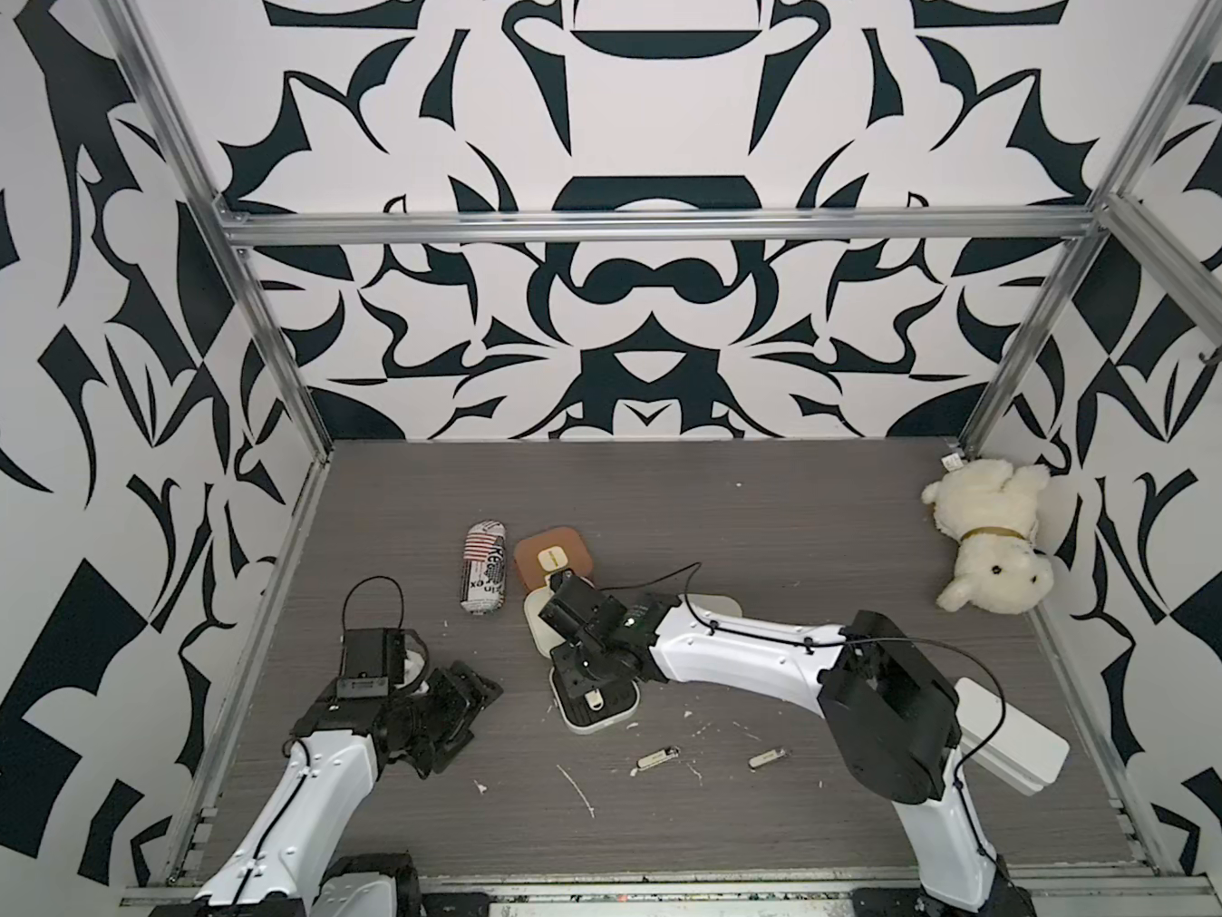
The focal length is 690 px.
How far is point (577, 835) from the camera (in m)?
0.824
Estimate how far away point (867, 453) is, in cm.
126.6
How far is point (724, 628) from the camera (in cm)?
61.3
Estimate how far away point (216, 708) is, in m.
0.965
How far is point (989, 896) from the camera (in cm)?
64.2
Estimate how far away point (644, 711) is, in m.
0.917
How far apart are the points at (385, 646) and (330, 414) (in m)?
0.670
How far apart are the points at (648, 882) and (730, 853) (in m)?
0.102
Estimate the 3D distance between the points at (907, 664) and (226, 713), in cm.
90.8
